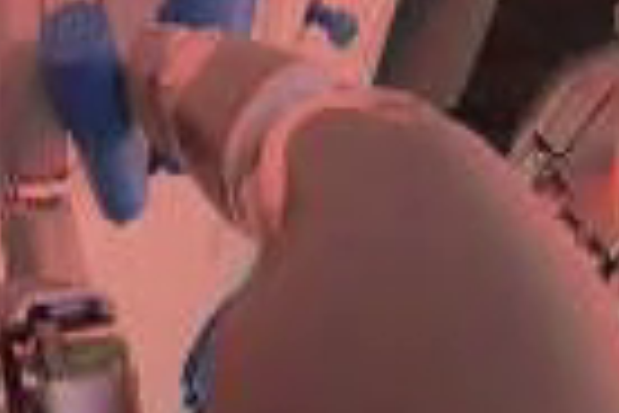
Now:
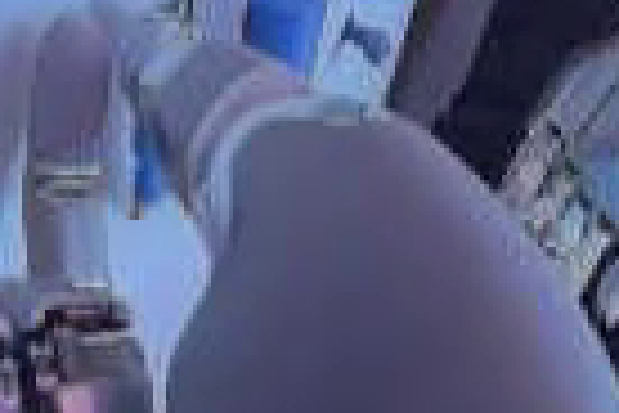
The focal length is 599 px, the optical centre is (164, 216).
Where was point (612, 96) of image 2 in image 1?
[604, 107]
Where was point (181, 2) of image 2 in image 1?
out of view
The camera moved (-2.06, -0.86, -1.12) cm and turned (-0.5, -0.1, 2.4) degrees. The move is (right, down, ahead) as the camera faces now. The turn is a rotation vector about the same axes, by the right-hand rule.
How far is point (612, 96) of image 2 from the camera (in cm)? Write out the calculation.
Same point in image 1: (604, 107)
Lens distortion: too large to triangulate
Depth ~ 31.4 cm
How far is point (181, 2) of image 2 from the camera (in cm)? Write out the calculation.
Same point in image 1: out of view, so can't triangulate
Depth ~ 14.4 cm
